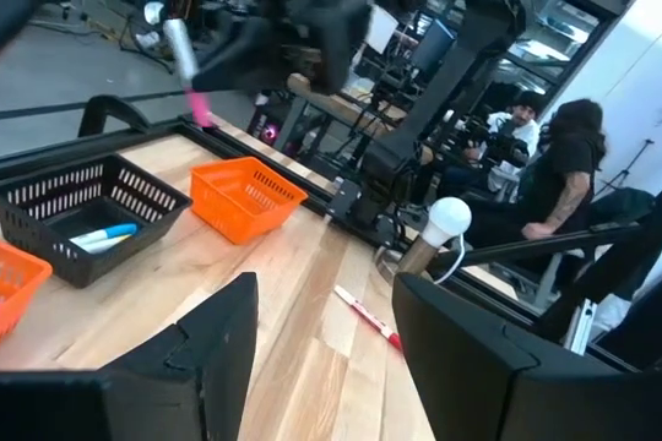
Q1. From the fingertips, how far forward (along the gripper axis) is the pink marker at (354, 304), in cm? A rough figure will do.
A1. 34 cm

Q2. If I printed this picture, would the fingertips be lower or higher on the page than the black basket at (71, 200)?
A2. Lower

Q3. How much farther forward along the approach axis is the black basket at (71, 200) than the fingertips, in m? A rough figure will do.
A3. 0.29 m

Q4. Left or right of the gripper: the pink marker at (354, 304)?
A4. Right

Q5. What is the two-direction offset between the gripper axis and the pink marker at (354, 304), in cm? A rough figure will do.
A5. Right by 7 cm, down by 21 cm

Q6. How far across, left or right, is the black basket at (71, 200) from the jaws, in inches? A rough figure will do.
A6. Left by 9 in

